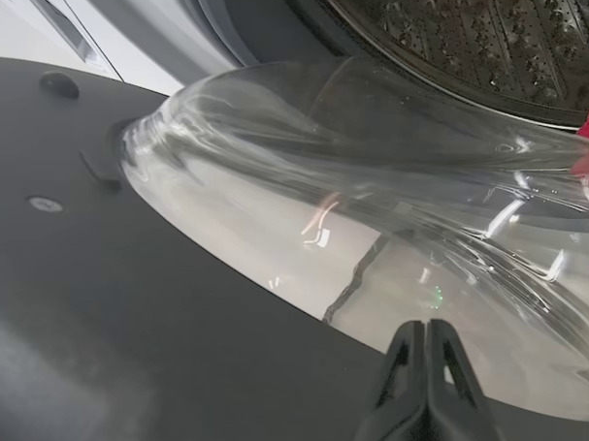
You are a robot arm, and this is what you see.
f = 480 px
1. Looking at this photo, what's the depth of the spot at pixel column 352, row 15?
36.9 centimeters
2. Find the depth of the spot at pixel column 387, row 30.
38.9 centimeters
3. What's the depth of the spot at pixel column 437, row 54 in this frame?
40.9 centimeters
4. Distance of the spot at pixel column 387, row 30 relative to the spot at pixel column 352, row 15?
3.6 centimeters
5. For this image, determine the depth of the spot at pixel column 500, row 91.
41.6 centimeters
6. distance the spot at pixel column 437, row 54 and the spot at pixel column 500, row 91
6.8 centimeters
